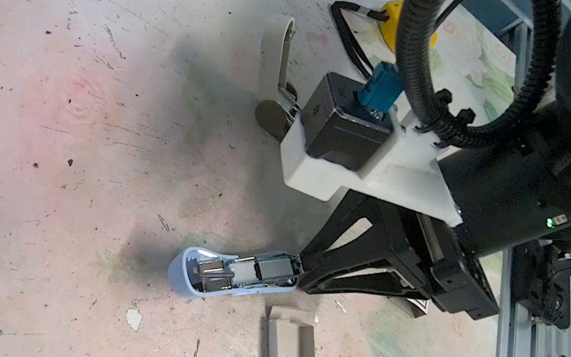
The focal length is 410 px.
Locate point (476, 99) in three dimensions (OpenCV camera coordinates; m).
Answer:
(0.207, -0.078, 0.553)

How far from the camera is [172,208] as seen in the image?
0.887 feet

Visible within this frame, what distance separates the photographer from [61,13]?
281 mm

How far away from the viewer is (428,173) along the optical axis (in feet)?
0.732

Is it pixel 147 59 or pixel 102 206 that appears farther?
pixel 147 59

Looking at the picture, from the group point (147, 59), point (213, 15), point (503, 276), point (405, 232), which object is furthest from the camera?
point (503, 276)

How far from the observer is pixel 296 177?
202mm

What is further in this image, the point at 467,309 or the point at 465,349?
the point at 465,349

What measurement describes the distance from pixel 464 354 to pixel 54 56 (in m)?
0.394

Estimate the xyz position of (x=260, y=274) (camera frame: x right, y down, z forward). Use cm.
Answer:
(-1.8, 5.9, 26.5)

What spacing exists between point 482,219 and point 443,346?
0.182m

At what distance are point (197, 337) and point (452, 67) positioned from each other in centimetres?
43.8

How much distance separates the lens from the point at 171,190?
0.903 feet

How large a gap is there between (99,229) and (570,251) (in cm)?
46.1

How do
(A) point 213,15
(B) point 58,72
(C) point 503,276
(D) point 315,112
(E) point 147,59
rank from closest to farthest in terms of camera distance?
(D) point 315,112, (B) point 58,72, (E) point 147,59, (A) point 213,15, (C) point 503,276

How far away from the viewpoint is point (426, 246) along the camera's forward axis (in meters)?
0.236

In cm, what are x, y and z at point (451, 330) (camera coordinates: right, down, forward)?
(13.8, 12.5, 38.1)

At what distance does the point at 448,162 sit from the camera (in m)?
0.243

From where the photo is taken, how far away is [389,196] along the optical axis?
216 millimetres

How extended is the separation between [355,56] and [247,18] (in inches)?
4.65

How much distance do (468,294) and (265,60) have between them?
200mm

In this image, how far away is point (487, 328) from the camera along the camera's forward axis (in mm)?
411

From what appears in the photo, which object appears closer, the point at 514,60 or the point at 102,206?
the point at 102,206
